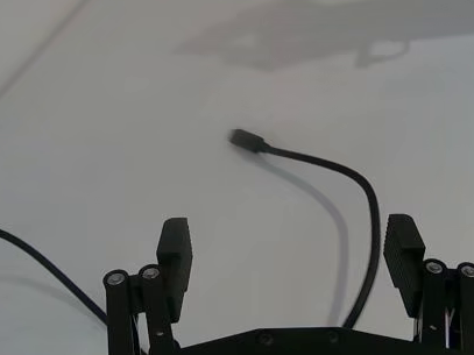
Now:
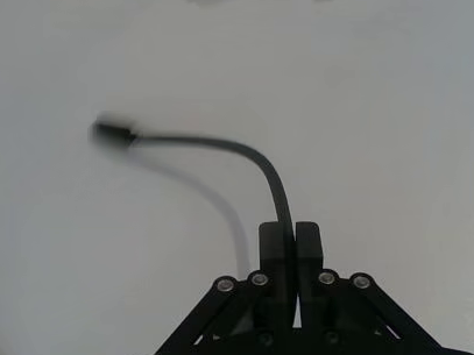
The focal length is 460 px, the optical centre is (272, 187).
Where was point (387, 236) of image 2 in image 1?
hidden
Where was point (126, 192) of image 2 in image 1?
[204, 221]
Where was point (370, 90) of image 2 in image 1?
[400, 139]
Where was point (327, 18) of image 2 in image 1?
[364, 82]
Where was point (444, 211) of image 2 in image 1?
[460, 234]
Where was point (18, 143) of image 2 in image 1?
[117, 184]
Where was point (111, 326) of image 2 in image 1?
[195, 324]
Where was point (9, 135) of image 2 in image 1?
[110, 177]
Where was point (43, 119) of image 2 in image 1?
[136, 165]
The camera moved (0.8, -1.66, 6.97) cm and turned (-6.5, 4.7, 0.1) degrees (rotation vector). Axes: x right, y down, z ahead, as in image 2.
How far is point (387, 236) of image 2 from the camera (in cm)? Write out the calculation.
Match in image 1: hidden, so can't triangulate
Depth by eye ≈ 23.6 cm
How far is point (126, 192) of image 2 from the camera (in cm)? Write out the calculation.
Match in image 1: (204, 221)
Lens distortion: small
With the camera's turn undone = (204, 221) rotated by (6.5, -4.7, -0.1) degrees = (165, 169)
Disparity in x = 165 - 126 = 39 px
Pixels from centre = 165 - 272 = -107 px
Depth = (focal length × move right - pixels from centre × move ahead) / disparity = (460 × 0.8 - (-107) × 6.97) / 39 = (368 - (-745.79)) / 39 = 1113.79 / 39 = 28.6 cm
